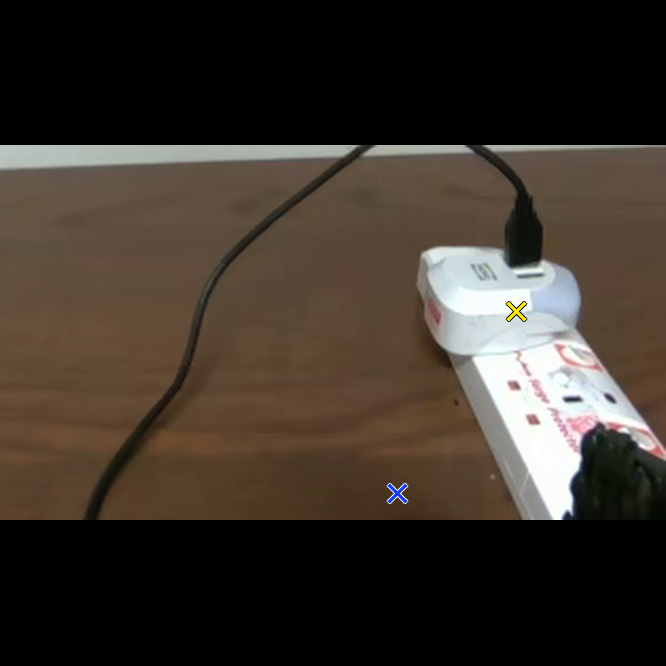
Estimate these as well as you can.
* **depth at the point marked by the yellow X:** 340mm.
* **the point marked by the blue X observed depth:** 314mm.
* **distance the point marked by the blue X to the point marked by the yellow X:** 101mm.
